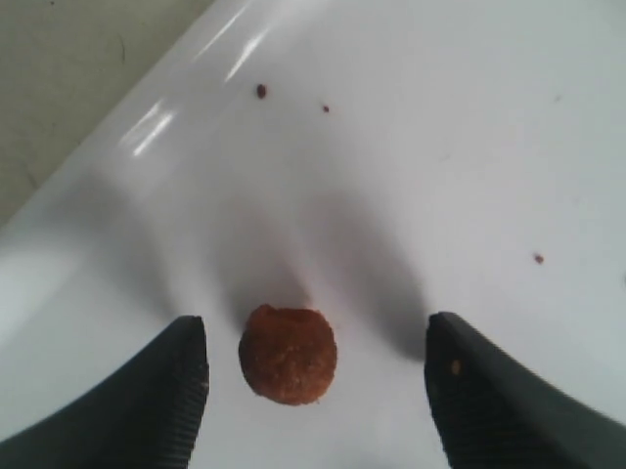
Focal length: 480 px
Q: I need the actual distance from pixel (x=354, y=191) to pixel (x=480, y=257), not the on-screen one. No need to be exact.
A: About 4 cm.
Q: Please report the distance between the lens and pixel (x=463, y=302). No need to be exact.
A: About 13 cm.
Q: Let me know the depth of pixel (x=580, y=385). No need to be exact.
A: About 13 cm.
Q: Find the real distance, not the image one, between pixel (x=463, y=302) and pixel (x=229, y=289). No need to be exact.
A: About 6 cm.
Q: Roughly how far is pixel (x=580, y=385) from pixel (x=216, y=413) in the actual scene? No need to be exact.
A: About 10 cm.
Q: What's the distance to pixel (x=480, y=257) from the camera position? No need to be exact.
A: About 13 cm.
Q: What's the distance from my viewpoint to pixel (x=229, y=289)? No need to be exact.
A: About 14 cm.
